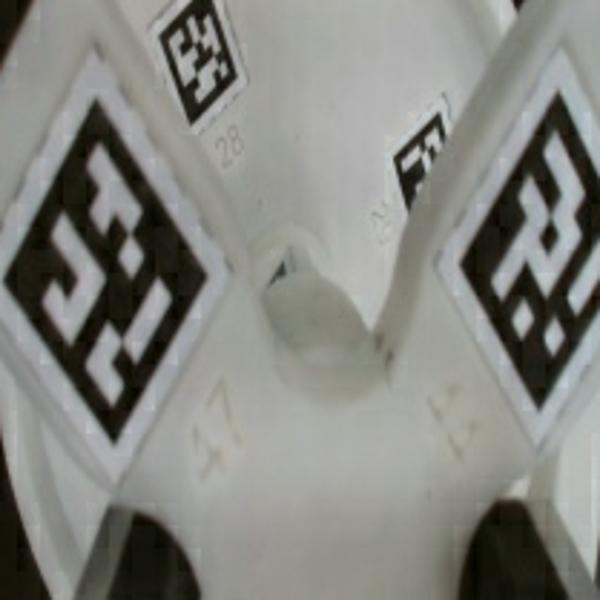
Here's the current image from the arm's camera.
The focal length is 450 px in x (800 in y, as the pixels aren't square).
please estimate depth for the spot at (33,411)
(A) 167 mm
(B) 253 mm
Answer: A
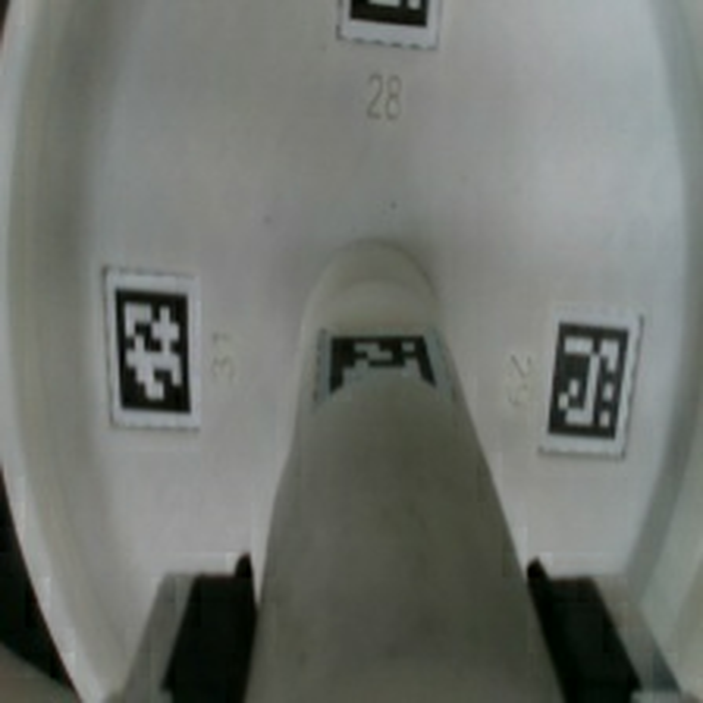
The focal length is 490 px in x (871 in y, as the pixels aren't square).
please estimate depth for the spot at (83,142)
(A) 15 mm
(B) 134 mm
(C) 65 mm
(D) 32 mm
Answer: B
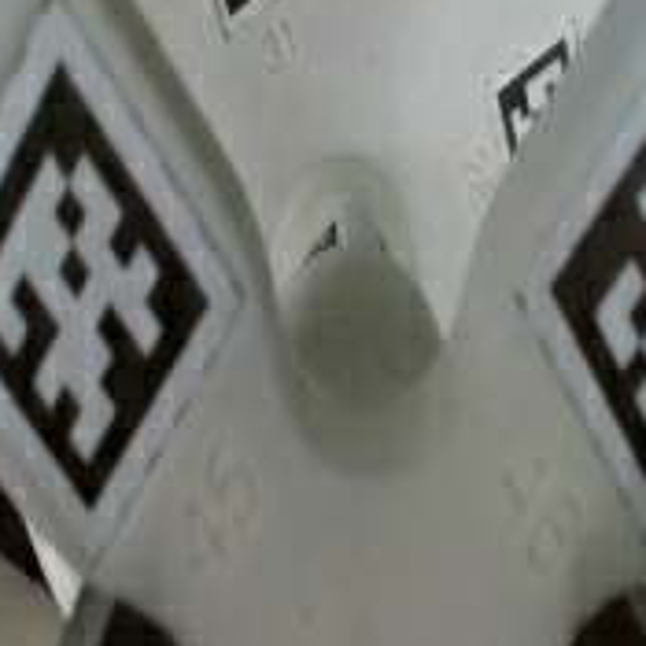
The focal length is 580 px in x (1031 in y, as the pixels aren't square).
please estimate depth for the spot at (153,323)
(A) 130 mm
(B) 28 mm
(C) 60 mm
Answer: C
